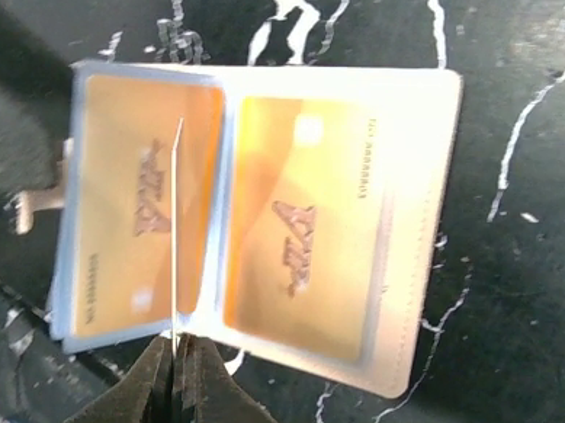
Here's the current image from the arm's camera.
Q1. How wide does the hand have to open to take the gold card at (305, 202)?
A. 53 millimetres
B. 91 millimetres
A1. A.

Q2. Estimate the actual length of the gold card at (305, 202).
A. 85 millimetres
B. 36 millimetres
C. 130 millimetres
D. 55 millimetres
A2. A.

